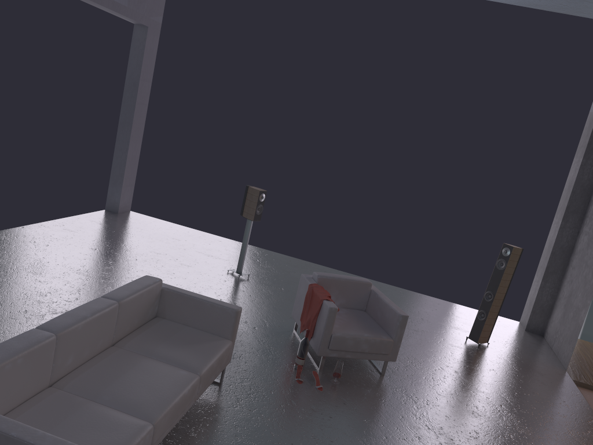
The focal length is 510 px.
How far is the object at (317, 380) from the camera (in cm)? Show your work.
Edge pixels: (313, 370), (320, 391)
Real size ≈ 21.6 cm
Apparent size = √((320 − 313)² + (391 − 370)²) = 22 px
Distance = focal length × real size / apparent size = 510 × 21.6 / 22 = 500.7 cm
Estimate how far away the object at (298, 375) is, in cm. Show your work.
Edge pixels: (299, 364), (299, 384)
Real size ≈ 19.0 cm
Apparent size = 384 − 364 = 20 px
Distance = focal length × real size / apparent size = 510 × 19.0 / 20 = 484.5 cm
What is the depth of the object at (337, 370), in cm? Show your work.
Edge pixels: (341, 360), (334, 383)
Real size ≈ 24.3 cm
Apparent size = √((341 − 334)² + (383 − 360)²) = 24 px
Distance = focal length × real size / apparent size = 510 × 24.3 / 24 = 516.4 cm
